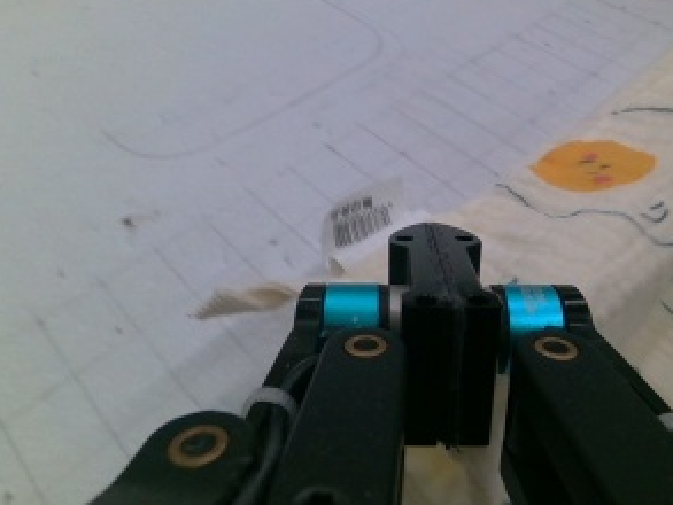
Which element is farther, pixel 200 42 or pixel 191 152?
pixel 200 42

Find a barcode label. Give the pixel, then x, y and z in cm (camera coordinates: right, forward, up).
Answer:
[359,219], at (0.9, 18.0, 1.2)

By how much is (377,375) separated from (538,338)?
0.025 m

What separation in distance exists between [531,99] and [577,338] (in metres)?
0.190

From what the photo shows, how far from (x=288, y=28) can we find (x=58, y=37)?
0.114m

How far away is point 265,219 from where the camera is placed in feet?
0.602

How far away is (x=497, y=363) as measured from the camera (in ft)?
0.260

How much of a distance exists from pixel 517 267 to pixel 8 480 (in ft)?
0.492

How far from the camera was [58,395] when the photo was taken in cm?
14.4

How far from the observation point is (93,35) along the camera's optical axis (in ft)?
0.858

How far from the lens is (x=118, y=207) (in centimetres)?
18.8

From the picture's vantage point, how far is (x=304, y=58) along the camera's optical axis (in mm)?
249

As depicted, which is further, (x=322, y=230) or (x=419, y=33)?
(x=419, y=33)

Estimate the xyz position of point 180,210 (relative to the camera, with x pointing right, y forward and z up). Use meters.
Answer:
(-0.056, 0.187, 0.016)

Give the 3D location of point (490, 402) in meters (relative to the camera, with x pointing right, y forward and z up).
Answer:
(0.025, 0.079, -0.024)

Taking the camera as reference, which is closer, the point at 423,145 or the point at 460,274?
the point at 460,274

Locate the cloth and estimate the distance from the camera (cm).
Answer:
(630, 210), 15.7 cm

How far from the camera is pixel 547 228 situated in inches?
6.37

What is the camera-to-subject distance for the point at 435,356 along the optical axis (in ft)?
0.260
